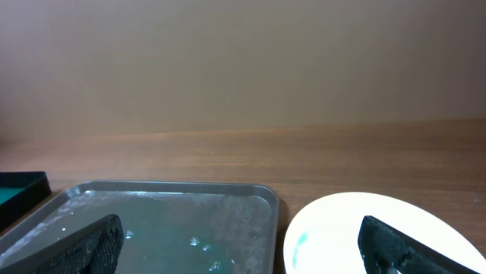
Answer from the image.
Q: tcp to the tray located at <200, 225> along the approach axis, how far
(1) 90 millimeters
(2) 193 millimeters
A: 2
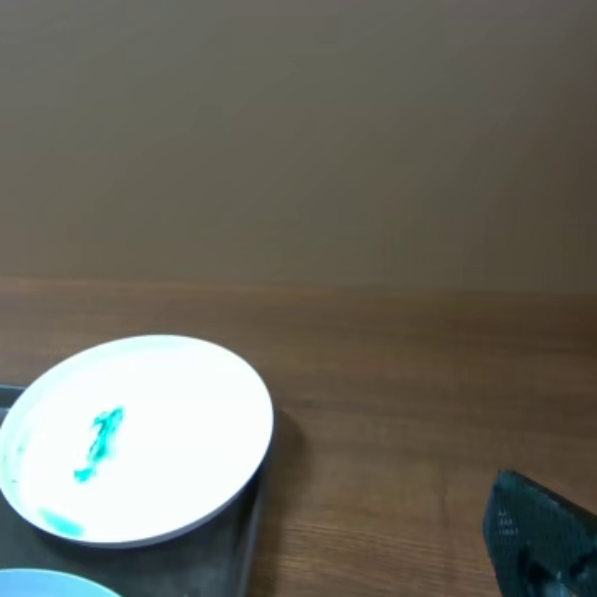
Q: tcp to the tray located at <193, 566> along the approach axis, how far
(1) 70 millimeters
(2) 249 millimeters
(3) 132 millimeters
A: 3
